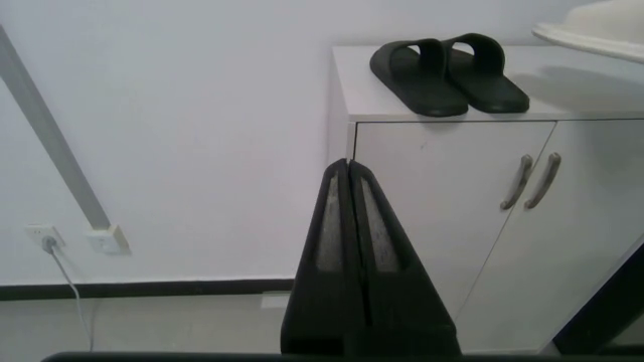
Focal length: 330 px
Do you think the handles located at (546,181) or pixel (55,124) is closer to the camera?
handles located at (546,181)
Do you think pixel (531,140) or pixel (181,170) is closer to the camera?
pixel (531,140)
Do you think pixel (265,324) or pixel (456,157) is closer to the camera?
pixel (456,157)
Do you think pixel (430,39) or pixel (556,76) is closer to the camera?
pixel (430,39)
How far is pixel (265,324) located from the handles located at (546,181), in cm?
67.7
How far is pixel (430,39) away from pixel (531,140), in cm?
15.1
